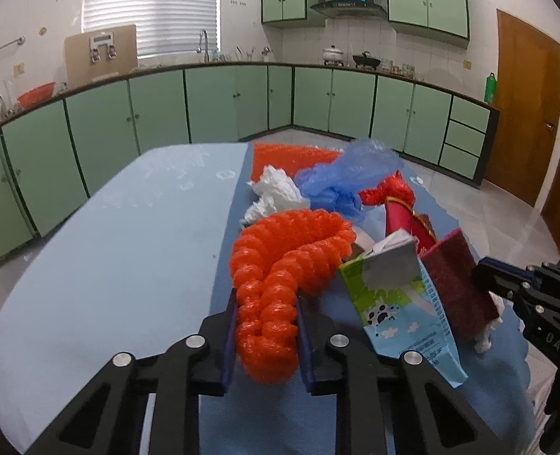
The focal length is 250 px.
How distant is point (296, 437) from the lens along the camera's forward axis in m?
0.109

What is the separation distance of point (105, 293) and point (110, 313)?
0.091 ft

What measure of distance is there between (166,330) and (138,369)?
0.396 feet

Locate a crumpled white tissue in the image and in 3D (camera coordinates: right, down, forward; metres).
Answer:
[274, 191], at (-0.005, -0.033, 0.226)

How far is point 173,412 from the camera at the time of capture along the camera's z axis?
0.042 meters

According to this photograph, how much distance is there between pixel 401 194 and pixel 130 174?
45.4cm

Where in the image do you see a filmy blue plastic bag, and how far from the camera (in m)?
(346, 175), 0.187 m

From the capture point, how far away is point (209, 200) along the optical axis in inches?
12.66

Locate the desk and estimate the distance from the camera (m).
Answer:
[106,239], 0.248 m

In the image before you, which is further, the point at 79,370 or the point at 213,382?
the point at 79,370

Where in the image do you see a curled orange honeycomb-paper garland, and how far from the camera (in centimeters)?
(286,263), 10.9 centimeters

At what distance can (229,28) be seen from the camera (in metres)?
1.915

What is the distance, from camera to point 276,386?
0.138 m

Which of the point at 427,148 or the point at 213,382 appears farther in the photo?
the point at 427,148

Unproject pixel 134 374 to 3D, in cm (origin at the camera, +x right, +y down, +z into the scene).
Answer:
(-4.4, 4.5, 5.5)

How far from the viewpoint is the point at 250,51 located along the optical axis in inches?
88.61

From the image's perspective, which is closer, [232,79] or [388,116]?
[232,79]

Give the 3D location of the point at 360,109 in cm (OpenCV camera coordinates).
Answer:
(77.9, -111.6, 204.9)

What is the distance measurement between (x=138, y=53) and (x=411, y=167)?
2514 millimetres

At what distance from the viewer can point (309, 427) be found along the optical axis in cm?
11.5

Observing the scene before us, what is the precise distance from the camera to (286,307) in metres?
0.094
